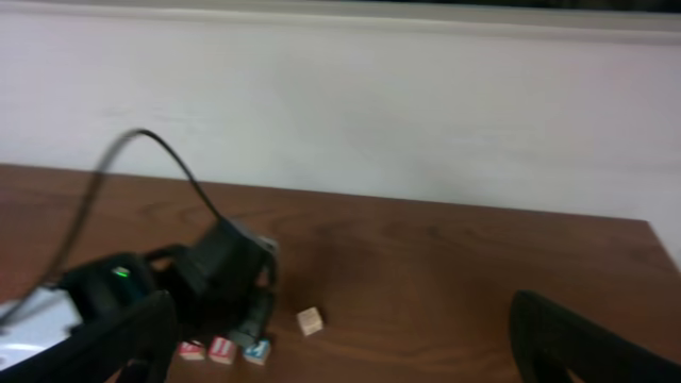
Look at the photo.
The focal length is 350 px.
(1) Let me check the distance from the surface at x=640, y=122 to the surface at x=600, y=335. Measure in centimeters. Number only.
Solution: 74.0
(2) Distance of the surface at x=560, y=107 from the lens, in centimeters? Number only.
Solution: 61.0
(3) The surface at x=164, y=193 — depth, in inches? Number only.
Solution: 31.4
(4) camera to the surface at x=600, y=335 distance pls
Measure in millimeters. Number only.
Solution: 67
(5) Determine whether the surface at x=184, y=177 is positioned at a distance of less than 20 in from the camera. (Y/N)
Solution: N
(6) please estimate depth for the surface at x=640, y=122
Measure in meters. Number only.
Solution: 0.606
